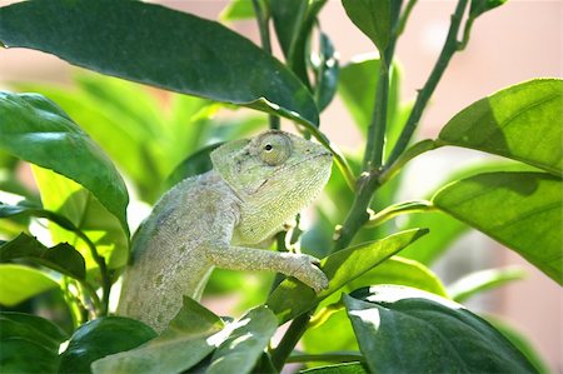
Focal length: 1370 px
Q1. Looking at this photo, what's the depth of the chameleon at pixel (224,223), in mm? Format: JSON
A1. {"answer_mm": 407}

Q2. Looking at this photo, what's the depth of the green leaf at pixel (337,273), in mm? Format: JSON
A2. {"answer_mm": 353}

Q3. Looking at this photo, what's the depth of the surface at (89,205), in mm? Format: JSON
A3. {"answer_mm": 398}

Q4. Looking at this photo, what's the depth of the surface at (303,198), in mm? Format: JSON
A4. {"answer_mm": 418}

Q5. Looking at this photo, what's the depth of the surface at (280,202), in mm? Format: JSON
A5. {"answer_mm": 418}

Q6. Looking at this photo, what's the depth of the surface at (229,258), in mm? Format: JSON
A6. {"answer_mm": 389}

